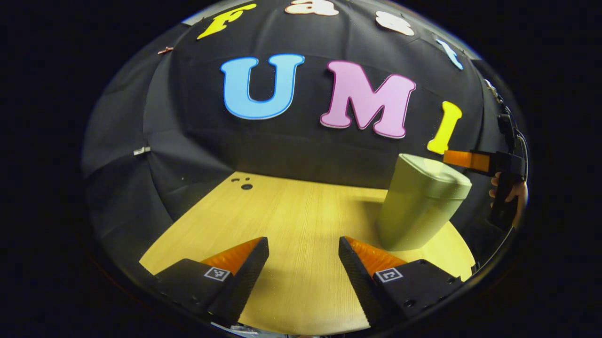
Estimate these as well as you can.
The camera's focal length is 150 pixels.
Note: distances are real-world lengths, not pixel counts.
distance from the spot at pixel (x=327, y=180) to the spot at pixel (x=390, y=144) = 33.8 cm
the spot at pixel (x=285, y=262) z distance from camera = 32.5 cm
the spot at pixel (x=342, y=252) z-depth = 13.7 cm
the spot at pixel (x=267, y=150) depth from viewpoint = 64.0 cm
